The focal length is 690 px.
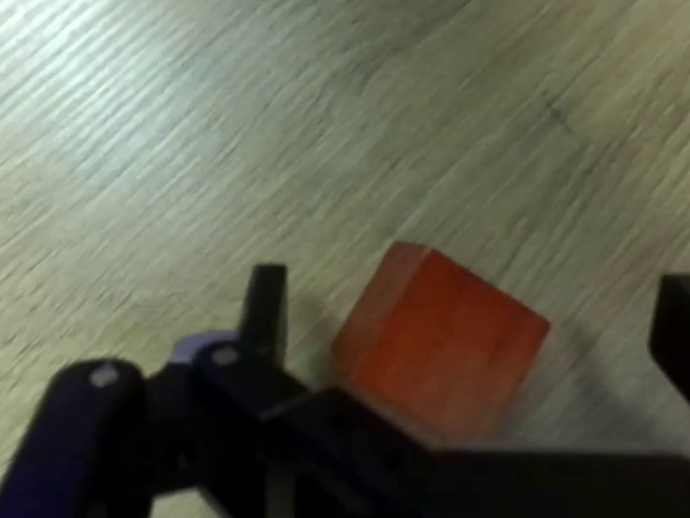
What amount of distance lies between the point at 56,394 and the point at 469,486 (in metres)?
0.06

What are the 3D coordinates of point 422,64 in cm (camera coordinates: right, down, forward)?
(2.4, -6.0, 20.8)

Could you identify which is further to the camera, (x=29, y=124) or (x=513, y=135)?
(x=513, y=135)

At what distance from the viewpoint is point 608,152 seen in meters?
0.22

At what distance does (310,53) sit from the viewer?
0.20 meters

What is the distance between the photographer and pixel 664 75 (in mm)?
220

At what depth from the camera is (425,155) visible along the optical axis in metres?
0.21

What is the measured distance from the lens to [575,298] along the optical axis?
21.7cm

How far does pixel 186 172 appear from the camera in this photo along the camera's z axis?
198mm

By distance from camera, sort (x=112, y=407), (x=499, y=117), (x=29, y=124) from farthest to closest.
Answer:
(x=499, y=117) > (x=29, y=124) > (x=112, y=407)

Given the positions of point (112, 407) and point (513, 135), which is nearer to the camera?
point (112, 407)

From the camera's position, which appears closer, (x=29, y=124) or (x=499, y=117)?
(x=29, y=124)

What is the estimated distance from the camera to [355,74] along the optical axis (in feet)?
0.67

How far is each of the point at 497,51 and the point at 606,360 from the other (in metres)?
0.10

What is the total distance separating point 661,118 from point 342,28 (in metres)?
0.11

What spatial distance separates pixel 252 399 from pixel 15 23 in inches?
5.79

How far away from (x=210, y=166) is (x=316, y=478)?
0.422ft

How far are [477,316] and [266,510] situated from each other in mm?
87

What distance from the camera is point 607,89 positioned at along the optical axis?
0.22 meters

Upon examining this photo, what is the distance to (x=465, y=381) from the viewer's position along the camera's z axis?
0.565 feet

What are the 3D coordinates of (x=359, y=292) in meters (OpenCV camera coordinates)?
(0.004, 0.010, 0.206)

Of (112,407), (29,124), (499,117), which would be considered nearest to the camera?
(112,407)

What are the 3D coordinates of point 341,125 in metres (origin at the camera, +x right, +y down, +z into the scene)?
(-0.001, -0.040, 0.205)
